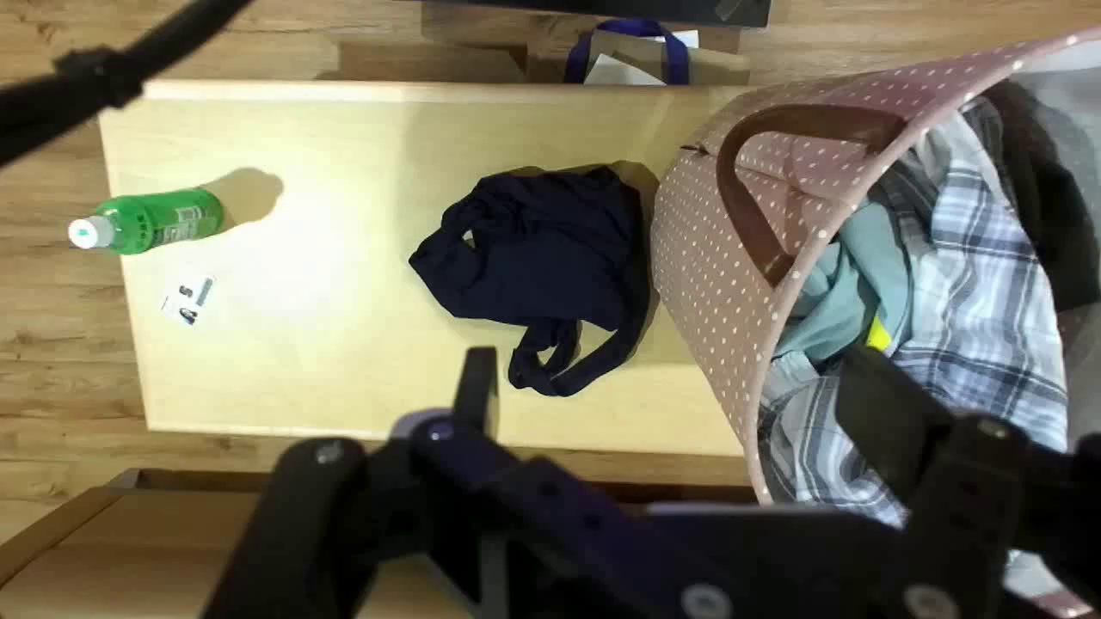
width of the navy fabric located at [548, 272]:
29.6 cm
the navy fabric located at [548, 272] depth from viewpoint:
78.2 cm
